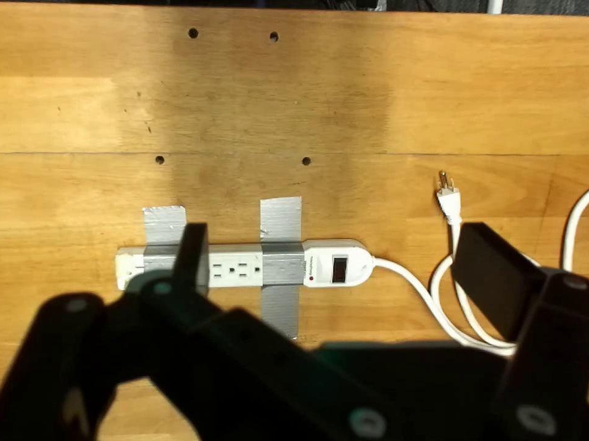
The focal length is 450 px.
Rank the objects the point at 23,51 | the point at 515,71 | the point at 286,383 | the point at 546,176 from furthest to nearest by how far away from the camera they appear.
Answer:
the point at 546,176 → the point at 515,71 → the point at 23,51 → the point at 286,383

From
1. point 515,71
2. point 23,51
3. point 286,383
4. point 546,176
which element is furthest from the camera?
point 546,176

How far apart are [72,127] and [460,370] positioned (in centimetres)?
47.9

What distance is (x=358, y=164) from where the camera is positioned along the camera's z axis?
1.700 ft

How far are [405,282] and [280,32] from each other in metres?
0.330

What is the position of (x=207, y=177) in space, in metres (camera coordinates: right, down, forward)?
(-0.099, -0.049, 0.501)

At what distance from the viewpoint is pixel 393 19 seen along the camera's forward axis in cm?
47.6

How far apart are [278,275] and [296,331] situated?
0.321 feet

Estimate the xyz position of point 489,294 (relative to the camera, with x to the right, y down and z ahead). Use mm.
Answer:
(61, 23, 145)

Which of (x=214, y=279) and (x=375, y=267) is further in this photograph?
(x=375, y=267)

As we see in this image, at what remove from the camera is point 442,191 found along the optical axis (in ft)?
1.731

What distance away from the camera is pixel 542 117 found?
529 millimetres

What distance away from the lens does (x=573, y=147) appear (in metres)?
0.545

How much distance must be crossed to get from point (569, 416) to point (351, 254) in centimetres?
44.6

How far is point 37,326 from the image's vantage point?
3.63 inches

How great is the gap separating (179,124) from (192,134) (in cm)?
1.8

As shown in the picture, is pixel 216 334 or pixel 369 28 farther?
pixel 369 28

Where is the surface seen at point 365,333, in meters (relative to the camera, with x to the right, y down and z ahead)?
(0.090, 0.146, 0.589)

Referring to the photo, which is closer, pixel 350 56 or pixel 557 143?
pixel 350 56

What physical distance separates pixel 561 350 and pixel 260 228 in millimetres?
446

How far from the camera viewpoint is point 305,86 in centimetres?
48.4

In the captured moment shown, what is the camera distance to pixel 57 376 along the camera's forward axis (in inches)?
3.12

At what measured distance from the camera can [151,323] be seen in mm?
106
